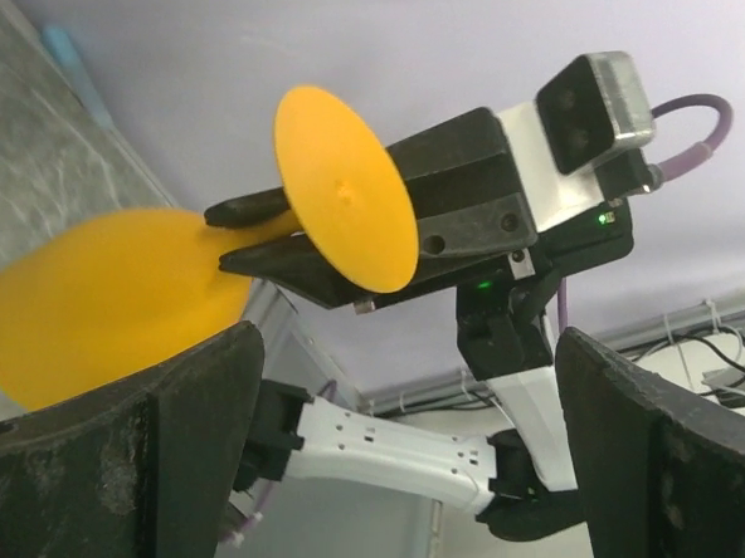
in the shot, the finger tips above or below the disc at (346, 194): Below.
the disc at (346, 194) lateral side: Left.
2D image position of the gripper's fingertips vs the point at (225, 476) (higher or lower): Higher.
